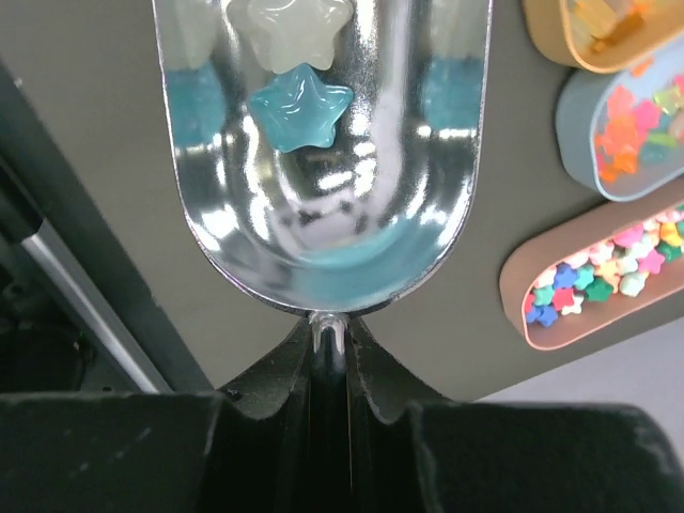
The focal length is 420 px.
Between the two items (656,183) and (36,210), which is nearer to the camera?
(36,210)

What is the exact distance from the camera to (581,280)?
371 mm

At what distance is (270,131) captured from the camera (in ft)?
0.269

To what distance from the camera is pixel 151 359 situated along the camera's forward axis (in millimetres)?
331

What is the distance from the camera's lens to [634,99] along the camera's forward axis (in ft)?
0.988

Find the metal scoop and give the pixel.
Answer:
(321, 214)

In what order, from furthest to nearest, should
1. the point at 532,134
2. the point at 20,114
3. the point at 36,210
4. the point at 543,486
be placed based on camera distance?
1. the point at 532,134
2. the point at 36,210
3. the point at 20,114
4. the point at 543,486

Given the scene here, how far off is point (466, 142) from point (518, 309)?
287 millimetres

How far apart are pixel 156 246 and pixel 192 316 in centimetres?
6.3

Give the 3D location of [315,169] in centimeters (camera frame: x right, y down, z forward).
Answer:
(-0.5, -1.8, 8.3)

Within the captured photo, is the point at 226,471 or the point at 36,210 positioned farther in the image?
the point at 36,210

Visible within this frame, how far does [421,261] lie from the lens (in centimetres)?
8.6

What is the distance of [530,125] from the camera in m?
0.301

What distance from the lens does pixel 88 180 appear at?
245mm

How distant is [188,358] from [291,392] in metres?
0.287

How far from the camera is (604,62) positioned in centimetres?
25.2

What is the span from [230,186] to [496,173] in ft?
0.896

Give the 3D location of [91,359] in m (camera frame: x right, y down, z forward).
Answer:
(-0.177, 0.070, 0.293)
